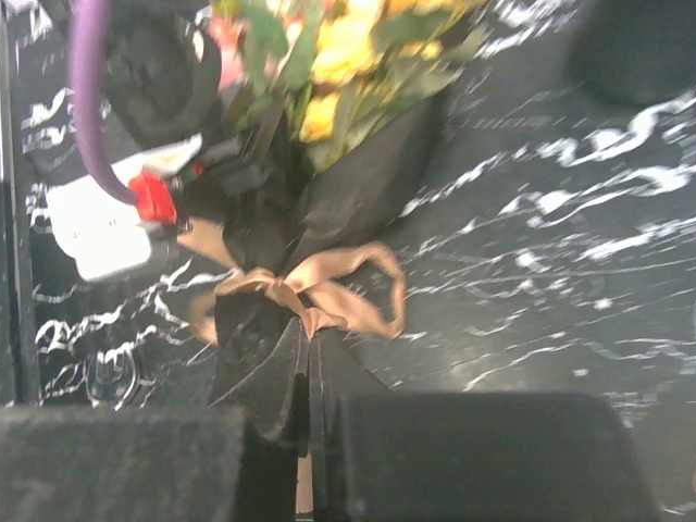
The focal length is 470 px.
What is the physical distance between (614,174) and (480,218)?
0.098 m

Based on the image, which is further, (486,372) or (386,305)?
(386,305)

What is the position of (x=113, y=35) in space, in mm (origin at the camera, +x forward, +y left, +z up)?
(218, 112, 108)

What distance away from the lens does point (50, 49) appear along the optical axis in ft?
1.709

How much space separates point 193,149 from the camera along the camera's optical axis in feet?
0.779

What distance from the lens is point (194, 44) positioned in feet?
0.803

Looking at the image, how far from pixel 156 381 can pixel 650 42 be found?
16.69 inches

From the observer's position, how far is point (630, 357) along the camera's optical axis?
1.024 ft

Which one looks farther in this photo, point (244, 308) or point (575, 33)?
point (575, 33)

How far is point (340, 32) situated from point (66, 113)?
323 millimetres

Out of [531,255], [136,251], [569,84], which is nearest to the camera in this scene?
[136,251]

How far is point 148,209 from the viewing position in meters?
0.194

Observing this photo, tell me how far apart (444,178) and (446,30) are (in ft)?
0.447

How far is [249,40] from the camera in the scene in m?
0.358

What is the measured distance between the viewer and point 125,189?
0.627 ft

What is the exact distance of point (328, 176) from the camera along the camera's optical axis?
334 mm

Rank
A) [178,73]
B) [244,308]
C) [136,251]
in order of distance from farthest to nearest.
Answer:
[244,308]
[178,73]
[136,251]

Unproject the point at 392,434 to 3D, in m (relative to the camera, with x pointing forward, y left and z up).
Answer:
(0.037, -0.003, -0.013)

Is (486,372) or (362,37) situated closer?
(486,372)

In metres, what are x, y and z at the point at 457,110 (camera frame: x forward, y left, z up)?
(0.390, -0.088, 0.122)

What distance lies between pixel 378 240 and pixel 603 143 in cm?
17.9

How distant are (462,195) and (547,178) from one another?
0.061m

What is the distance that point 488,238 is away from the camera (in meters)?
0.353
